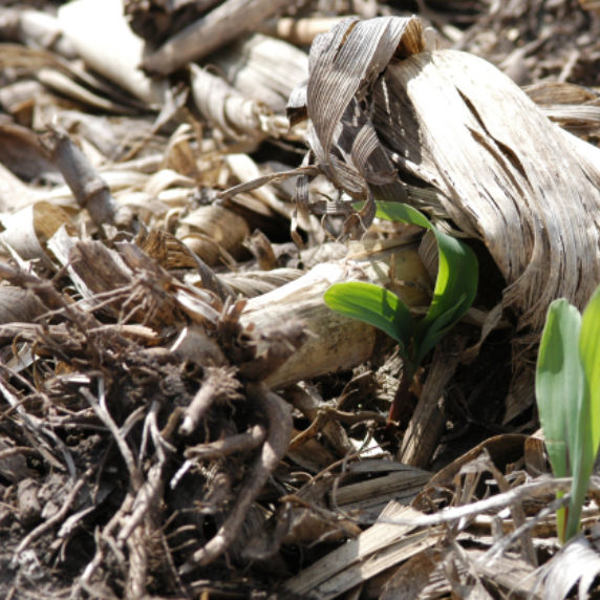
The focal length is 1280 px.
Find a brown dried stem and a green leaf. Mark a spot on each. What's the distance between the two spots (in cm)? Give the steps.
Brown dried stem: at (253, 475), depth ≈ 34.0 cm
Green leaf: at (594, 388), depth ≈ 32.1 cm
Offset across the image ≈ 9.1 cm
Depth offset = 34.0 − 32.1 = 1.9 cm
Total distance = √(offset across the image² + depth offset²) = √(9.1² + 1.9²) = 9.3 cm
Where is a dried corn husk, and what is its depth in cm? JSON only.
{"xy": [487, 172], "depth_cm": 38.1}
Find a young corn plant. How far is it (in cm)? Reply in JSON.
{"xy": [577, 388], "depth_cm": 33.1}
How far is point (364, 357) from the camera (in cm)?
40.1
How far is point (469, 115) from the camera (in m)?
0.395
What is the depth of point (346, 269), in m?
0.400
